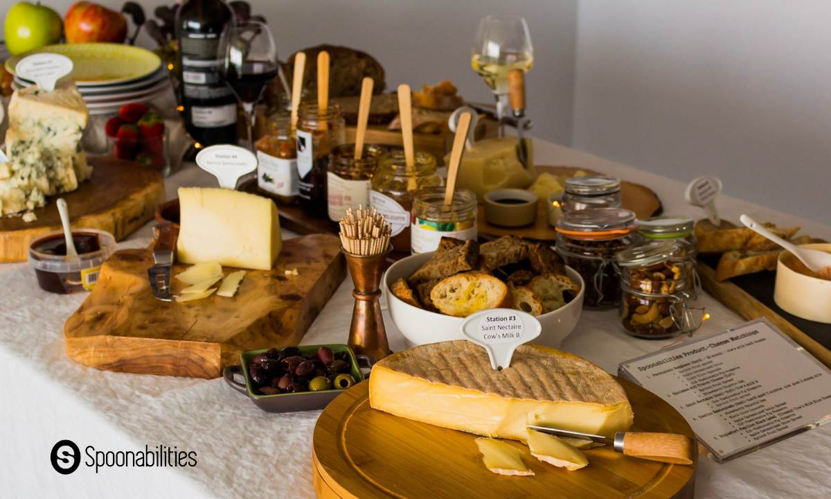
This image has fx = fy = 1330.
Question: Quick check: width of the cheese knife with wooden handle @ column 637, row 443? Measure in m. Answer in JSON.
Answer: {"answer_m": 0.02}

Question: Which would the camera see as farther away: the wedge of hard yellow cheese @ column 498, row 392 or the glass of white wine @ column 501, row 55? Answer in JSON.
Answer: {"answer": "glass of white wine"}

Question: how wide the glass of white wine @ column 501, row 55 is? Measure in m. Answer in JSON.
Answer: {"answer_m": 0.08}

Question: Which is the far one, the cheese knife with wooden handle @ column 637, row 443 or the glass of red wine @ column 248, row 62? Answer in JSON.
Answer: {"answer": "glass of red wine"}

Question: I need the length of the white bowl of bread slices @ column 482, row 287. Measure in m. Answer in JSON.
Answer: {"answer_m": 0.19}

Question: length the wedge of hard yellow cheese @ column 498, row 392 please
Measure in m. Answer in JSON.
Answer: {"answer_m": 0.22}

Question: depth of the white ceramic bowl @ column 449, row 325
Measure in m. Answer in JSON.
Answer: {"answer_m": 1.24}

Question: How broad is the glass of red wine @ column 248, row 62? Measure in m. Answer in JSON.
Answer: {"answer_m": 0.07}

